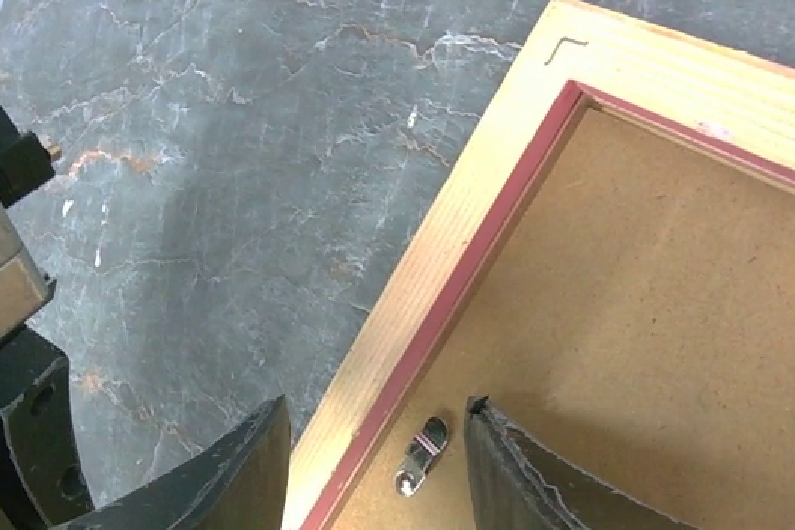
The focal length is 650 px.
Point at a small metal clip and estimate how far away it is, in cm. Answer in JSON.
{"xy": [428, 443], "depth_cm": 16.3}
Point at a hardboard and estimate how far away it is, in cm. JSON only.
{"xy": [744, 353], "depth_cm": 13.0}
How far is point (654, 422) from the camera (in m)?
0.14
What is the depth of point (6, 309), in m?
0.10
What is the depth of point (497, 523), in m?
0.11
